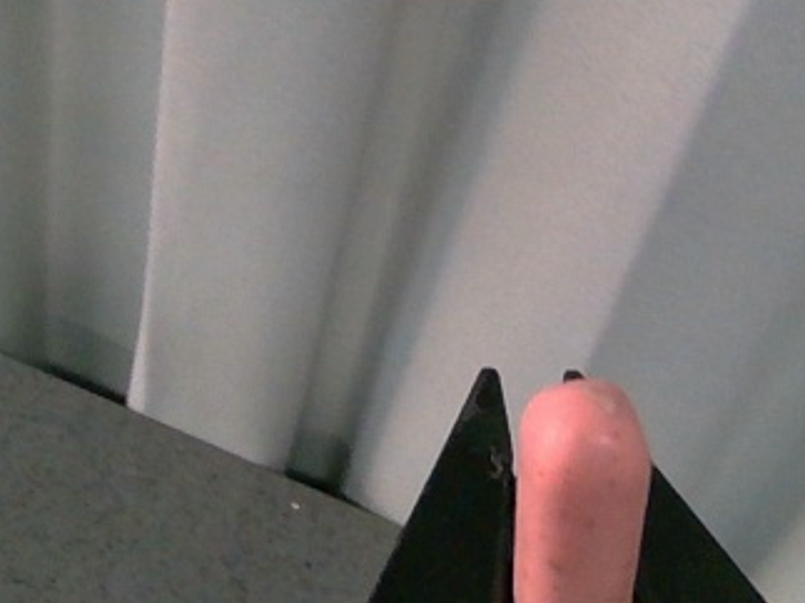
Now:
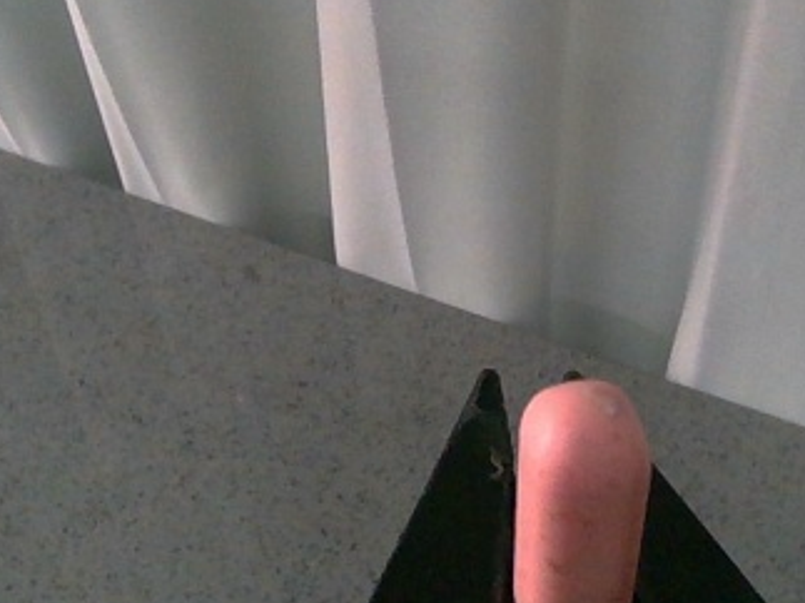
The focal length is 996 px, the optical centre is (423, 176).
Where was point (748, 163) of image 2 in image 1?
[166, 203]
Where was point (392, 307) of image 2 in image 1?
out of view
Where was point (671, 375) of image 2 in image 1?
[128, 400]
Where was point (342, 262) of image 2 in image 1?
out of view
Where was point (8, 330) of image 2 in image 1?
out of view
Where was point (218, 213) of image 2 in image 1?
out of view
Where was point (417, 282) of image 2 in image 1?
out of view
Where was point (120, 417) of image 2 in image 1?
out of view
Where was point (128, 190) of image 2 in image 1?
out of view
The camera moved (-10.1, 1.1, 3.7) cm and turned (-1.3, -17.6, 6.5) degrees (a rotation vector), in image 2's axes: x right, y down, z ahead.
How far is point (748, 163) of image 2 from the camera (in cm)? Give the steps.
Same point in image 1: (166, 203)
Lens distortion: small
With the camera's turn undone = (166, 203) rotated by (1.3, 17.6, -6.5) degrees = (480, 191)
Shift in x = 480 - 748 = -268 px
Pixels from centre = 480 - 423 = 57 px
Depth = (focal length * move right - pixels from centre * move ahead) / shift = (996 * (-10.1) - 57 * 3.7) / (-268) = (-10059.6 - 210.9) / (-268) = -10270.5 / (-268) = 38.3 cm
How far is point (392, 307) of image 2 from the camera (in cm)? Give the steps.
Same point in image 1: out of view, so can't triangulate
Depth: about 52.8 cm
